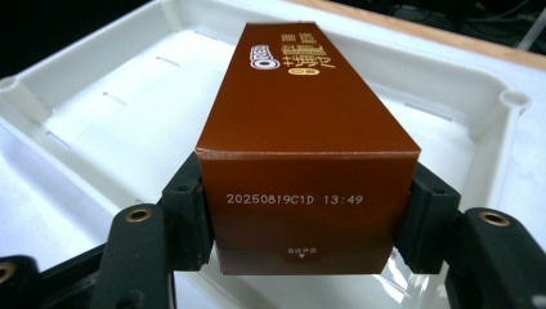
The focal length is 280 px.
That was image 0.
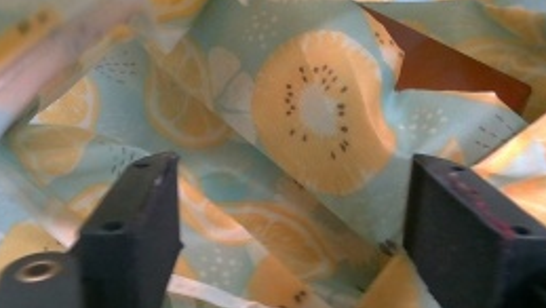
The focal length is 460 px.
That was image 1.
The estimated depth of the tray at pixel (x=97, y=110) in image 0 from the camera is 0.239 metres.
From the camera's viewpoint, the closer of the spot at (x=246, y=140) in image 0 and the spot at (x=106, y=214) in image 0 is the spot at (x=246, y=140) in image 0.
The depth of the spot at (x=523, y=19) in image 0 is 1.312 metres.
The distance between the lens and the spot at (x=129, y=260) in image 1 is 0.065 metres.
